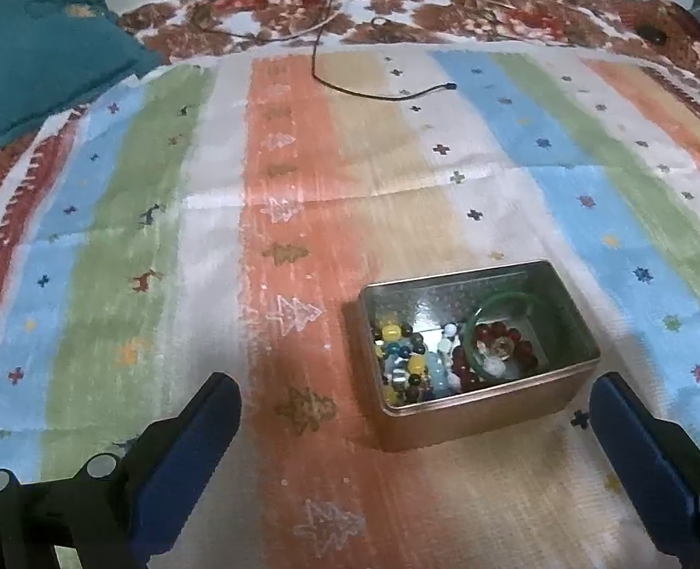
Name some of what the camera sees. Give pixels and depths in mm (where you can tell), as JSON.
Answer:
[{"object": "teal cushion", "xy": [41, 68]}, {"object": "dark red bead bracelet", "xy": [502, 347]}, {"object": "black cable", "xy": [385, 99]}, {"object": "striped cloth", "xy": [295, 188], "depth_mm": 443}, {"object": "green bangle", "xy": [502, 302]}, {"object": "tin", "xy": [555, 393], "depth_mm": 247}]

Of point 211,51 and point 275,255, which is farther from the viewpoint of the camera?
point 211,51

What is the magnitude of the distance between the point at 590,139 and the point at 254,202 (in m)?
0.449

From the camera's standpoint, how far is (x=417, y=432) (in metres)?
0.247

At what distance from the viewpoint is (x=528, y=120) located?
53.2 cm

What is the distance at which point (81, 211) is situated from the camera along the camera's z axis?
43.6cm

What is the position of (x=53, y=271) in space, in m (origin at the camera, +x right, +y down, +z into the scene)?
(-0.314, -0.008, 0.378)

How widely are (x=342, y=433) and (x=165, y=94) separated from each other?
588 millimetres

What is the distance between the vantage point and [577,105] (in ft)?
1.911

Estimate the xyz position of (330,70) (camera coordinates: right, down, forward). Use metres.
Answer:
(-0.040, -0.335, 0.628)

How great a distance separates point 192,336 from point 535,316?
0.266 meters

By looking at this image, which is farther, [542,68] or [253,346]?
[542,68]

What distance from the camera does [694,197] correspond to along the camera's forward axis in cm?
43.7

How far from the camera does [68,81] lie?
597 millimetres

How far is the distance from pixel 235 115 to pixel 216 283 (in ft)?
0.975

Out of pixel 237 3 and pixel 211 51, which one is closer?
pixel 211 51

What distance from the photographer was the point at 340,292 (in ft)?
1.160

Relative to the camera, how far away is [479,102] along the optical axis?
1.851ft
